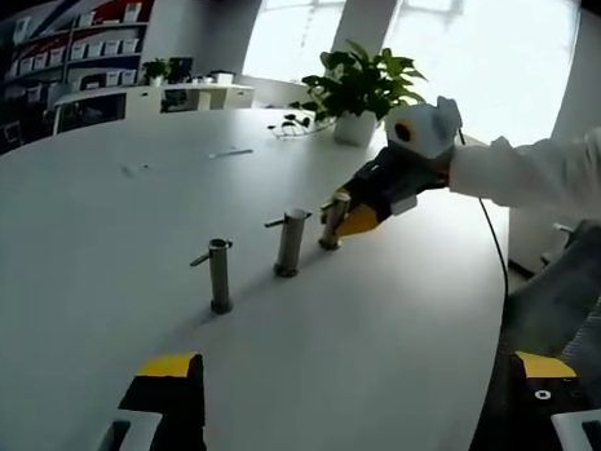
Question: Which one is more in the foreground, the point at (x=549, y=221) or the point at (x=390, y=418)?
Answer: the point at (x=390, y=418)

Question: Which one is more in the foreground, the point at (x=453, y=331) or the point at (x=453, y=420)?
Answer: the point at (x=453, y=420)

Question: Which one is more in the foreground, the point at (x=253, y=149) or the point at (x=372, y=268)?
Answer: the point at (x=372, y=268)

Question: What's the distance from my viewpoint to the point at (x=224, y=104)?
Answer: around 295.4 centimetres

